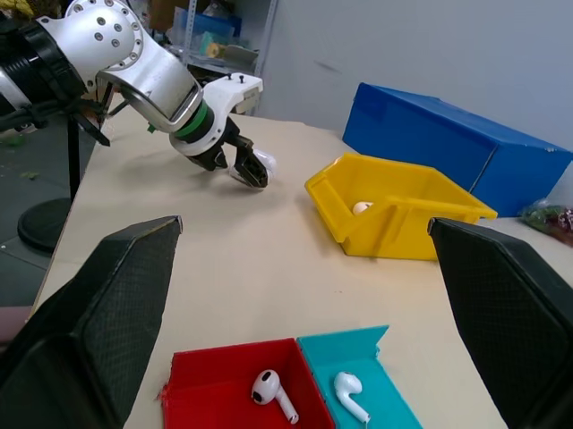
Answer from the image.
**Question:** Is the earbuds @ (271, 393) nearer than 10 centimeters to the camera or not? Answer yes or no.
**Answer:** no

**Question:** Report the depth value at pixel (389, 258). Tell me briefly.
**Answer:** 41.5 centimeters, roughly.

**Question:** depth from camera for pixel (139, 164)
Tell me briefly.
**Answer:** 45.2 centimeters or so.

